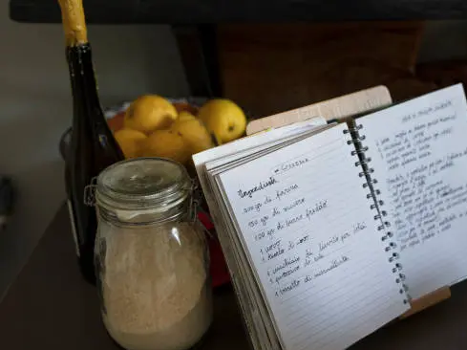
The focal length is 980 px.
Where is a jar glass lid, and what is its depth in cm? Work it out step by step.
Position in the image: (142, 184)
Opposite edges: (95, 189), (189, 179)
Size in pixels = sqrt((189 - 95)^2 + (189 - 179)^2) = 95 px
Physical size ≈ 9.1 cm
Distance = focal length * physical size / size in pixels = 980 * 9.1 / 95 = 93.9 cm
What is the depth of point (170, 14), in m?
1.11
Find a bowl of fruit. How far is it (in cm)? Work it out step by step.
Position in the image: (172, 127)
Opposite edges: (63, 137), (244, 121)
Size in pixels = sqrt((244 - 63)^2 + (137 - 121)^2) = 182 px
Physical size ≈ 20.7 cm
Distance = focal length * physical size / size in pixels = 980 * 20.7 / 182 = 111.5 cm
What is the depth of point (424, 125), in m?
1.07
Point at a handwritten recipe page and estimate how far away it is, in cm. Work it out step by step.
Position in the image: (314, 246)
Opposite edges: (286, 146), (343, 349)
Size in pixels = sqrt((343 - 286)^2 + (349 - 146)^2) = 211 px
Physical size ≈ 21.1 cm
Distance = focal length * physical size / size in pixels = 980 * 21.1 / 211 = 98.0 cm
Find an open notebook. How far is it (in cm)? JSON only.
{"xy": [348, 224], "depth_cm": 100.5}
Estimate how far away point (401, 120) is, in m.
1.05
